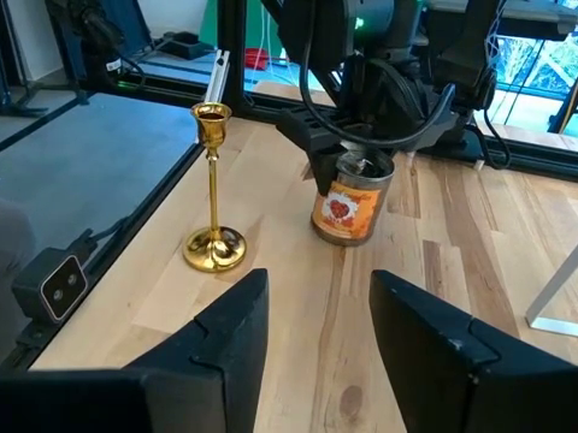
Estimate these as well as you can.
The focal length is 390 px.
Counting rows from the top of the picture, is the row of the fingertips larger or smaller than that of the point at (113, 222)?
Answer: Larger
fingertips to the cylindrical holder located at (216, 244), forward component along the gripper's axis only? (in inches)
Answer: 10.9 in
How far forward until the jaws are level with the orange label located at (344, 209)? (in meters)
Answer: 0.296 m
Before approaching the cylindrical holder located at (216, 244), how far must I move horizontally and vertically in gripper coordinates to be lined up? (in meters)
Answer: Left by 0.088 m, then down by 0.116 m
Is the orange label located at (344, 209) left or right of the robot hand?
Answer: Right
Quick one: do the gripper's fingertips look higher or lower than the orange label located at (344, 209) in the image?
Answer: Lower
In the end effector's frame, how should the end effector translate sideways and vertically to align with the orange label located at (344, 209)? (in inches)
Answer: Right by 1.9 in, then down by 3.3 in
